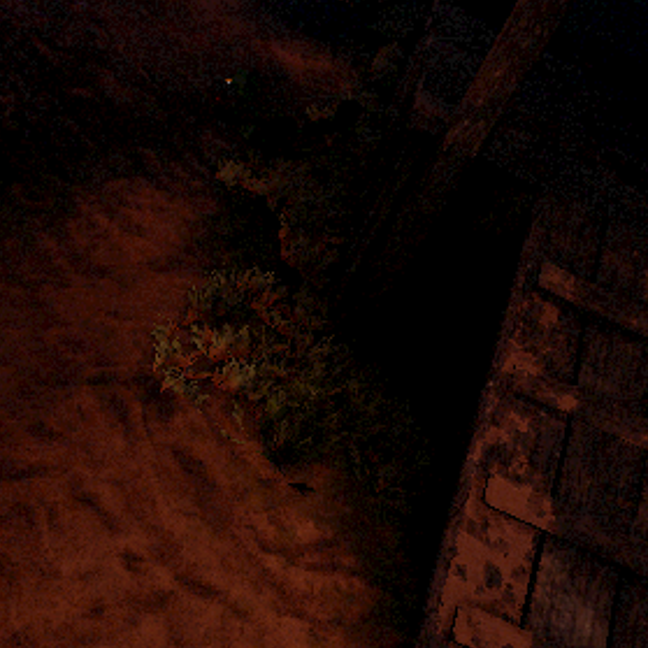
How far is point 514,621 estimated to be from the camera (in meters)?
2.16

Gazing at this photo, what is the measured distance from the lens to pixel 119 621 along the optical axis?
1.92m

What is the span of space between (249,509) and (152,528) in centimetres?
36

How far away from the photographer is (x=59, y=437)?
2.34 m

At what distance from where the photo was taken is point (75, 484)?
2.22 m

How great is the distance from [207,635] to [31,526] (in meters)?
0.61

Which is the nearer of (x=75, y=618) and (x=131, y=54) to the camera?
(x=75, y=618)

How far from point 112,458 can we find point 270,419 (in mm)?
692

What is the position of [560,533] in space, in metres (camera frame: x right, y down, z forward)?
(0.71, 0.66, 2.34)

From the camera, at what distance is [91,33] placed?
5.15 metres

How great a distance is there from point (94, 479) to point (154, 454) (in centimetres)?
24

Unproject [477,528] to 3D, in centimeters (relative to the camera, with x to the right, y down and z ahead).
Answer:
(45, 63, 227)

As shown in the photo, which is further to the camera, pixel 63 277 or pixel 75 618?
pixel 63 277

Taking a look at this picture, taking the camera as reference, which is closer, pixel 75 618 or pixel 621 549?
pixel 75 618

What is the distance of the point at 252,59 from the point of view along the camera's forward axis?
604 centimetres

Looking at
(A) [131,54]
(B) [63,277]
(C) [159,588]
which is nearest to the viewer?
(C) [159,588]

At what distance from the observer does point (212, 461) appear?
2.54 meters

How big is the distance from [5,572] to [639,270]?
8.13ft

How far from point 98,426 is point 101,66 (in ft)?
10.3

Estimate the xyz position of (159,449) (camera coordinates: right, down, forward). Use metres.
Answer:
(-0.58, 0.44, 2.47)

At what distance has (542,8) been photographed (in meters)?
2.62

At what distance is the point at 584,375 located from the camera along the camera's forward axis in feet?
8.86

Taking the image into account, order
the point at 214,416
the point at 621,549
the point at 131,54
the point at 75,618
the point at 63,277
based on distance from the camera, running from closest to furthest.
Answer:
1. the point at 75,618
2. the point at 621,549
3. the point at 214,416
4. the point at 63,277
5. the point at 131,54
